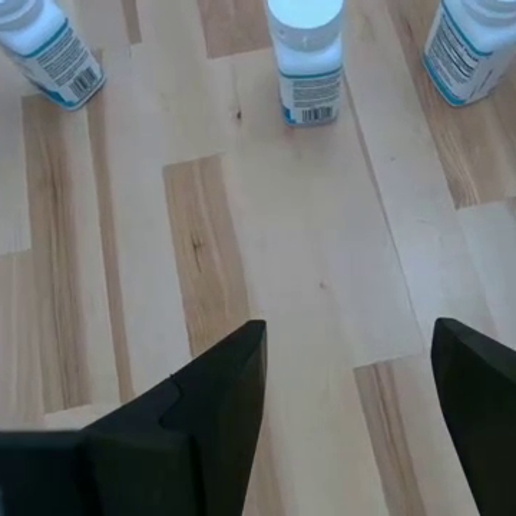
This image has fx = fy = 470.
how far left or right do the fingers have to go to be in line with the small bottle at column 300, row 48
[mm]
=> 15 mm to the left
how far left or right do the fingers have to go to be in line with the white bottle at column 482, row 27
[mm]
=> 83 mm to the right
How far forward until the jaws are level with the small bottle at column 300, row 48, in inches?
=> ~6.7 in
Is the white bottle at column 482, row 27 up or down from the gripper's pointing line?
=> up
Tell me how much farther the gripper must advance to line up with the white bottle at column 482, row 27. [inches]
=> ~7.3 in
